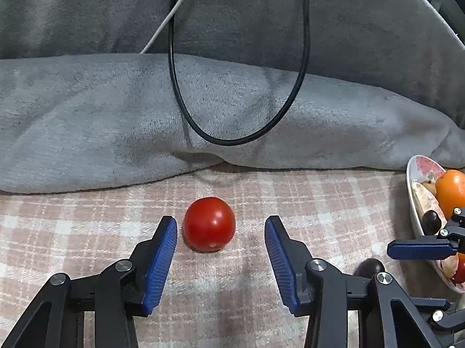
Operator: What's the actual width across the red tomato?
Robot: 31 millimetres.
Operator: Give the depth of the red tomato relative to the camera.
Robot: 126 millimetres.
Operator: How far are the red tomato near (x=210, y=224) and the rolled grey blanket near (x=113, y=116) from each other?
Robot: 91 millimetres.
